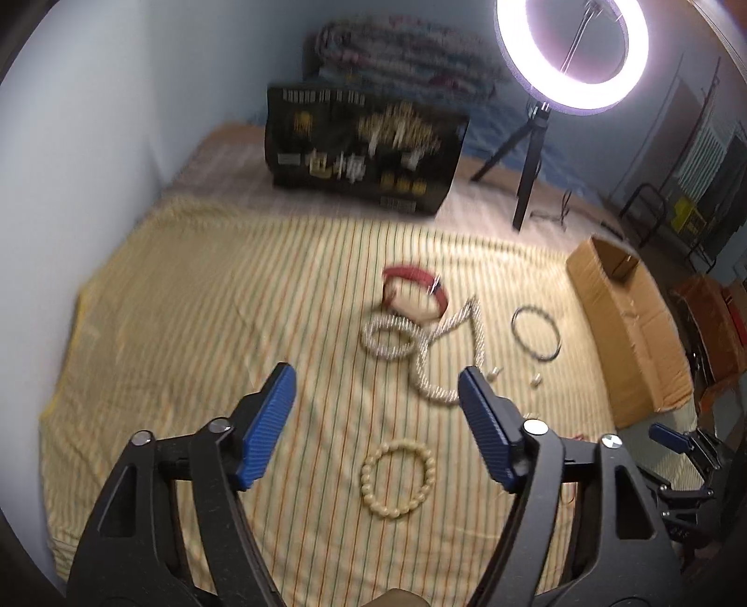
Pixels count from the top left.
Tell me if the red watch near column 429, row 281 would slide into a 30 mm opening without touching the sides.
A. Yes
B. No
B

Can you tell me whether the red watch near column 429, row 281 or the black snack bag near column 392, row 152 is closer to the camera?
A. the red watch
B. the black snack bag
A

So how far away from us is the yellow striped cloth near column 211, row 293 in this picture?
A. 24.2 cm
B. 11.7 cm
A

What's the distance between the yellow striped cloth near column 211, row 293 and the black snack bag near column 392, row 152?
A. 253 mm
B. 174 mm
A

